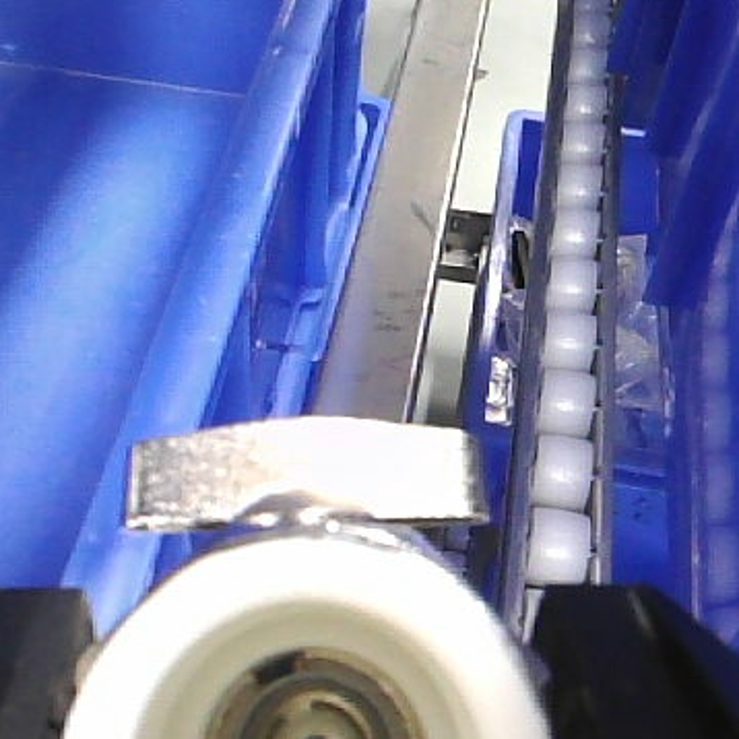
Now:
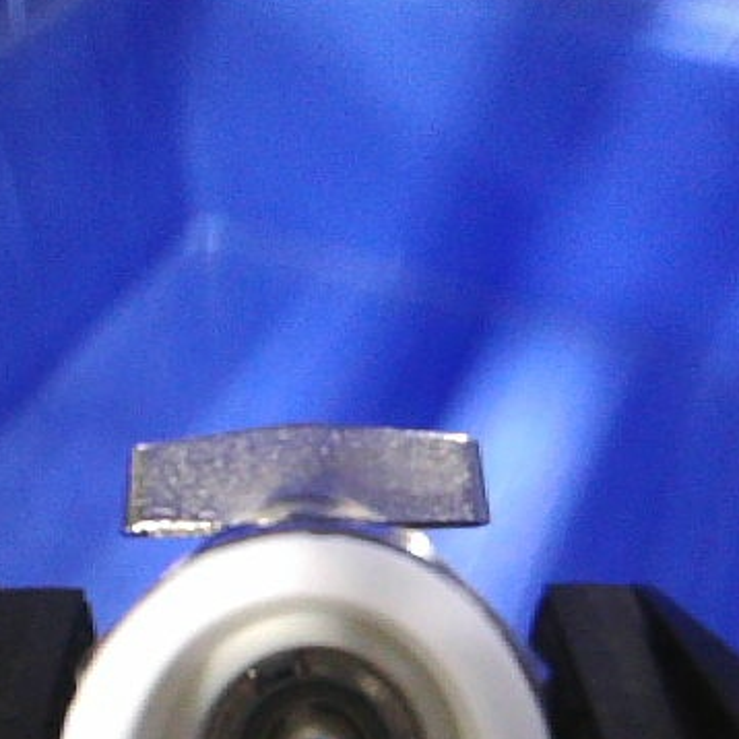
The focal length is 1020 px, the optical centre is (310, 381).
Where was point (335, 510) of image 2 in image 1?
moved
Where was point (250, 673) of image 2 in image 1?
moved
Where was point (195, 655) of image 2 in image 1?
moved
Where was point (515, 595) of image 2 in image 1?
[129, 316]
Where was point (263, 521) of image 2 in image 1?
moved
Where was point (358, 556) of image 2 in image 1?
moved
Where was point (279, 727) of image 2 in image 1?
moved
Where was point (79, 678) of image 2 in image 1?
on the gripper
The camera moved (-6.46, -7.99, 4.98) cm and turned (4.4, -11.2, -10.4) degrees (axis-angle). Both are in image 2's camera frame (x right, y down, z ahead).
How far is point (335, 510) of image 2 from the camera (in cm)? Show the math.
Same point in image 1: it moved, so can't triangulate
Estimated depth ≈ 11.2 cm
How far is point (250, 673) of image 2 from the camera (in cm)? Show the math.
Same point in image 1: it moved, so can't triangulate
Estimated depth ≈ 9.4 cm
